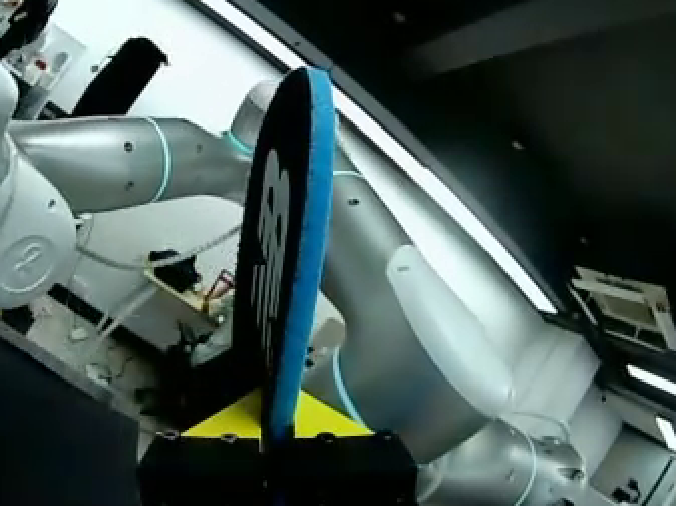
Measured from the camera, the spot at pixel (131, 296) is 282.3 cm away.
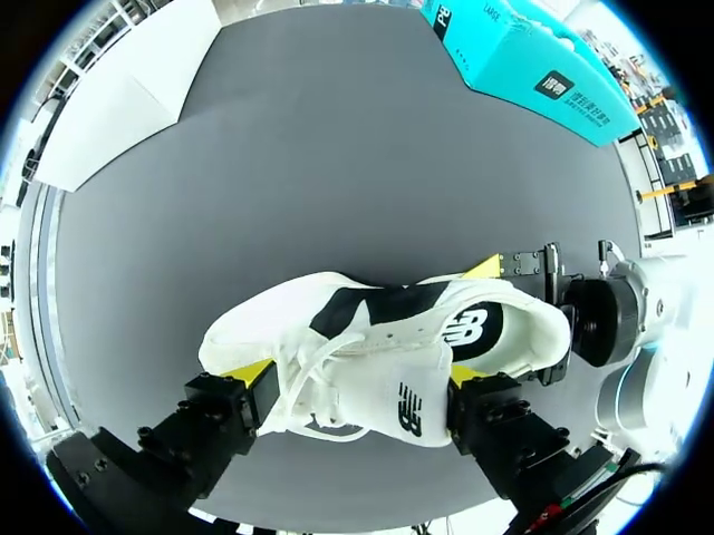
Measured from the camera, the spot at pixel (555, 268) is 15.6 cm away.
